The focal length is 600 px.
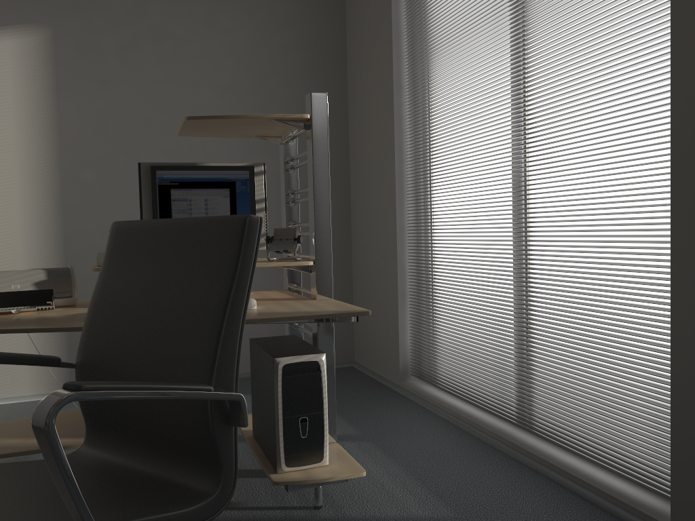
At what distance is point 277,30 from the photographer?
13.9ft

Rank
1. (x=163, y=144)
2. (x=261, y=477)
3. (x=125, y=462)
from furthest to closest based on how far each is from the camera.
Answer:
1. (x=163, y=144)
2. (x=261, y=477)
3. (x=125, y=462)

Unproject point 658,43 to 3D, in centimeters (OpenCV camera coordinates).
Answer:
(100, -69, 193)

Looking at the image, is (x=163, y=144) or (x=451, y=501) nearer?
(x=451, y=501)

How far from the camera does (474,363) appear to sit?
3089 mm

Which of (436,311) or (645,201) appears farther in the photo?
(436,311)

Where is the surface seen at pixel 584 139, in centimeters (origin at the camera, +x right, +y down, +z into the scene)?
(96, -49, 243)

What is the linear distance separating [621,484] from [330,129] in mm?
3030

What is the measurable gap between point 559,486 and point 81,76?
3.55m

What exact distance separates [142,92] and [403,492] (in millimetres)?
3004

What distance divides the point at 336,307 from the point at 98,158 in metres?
2.45

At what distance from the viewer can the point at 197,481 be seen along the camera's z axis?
3.99 ft

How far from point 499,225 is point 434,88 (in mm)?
894

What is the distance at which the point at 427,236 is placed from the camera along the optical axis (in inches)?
137

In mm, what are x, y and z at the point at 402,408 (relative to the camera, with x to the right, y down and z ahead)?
(309, 834, 3402)

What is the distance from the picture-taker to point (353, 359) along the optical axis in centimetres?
451

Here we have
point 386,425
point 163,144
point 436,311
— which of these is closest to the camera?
point 386,425

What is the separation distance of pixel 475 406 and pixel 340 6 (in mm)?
2970

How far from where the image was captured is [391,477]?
2.45 m

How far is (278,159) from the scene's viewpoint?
168 inches

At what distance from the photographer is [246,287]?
124cm

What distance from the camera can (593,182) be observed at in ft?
7.29

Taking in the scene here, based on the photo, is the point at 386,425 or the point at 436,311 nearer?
the point at 386,425
